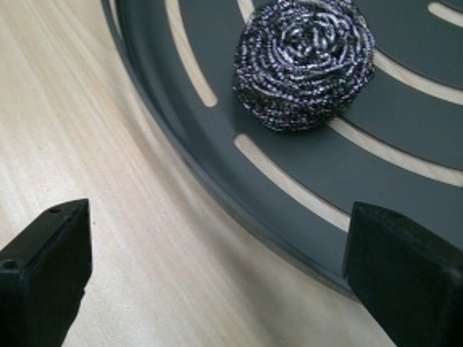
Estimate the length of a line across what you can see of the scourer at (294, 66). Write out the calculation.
Real size ≈ 5.6 cm
Edges: (234, 66), (373, 66)
Apparent size = 373 - 234 = 139 px
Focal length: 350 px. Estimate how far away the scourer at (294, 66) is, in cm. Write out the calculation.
Depth = focal length · real size / apparent size = 350 · 5.6 / 139 = 14.1 cm
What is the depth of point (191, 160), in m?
0.174
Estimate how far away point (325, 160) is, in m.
0.170
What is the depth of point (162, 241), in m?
0.177
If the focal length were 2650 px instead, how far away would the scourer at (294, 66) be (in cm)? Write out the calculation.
Depth = focal length · real size / apparent size = 2650 · 5.6 / 139 = 106.8 cm
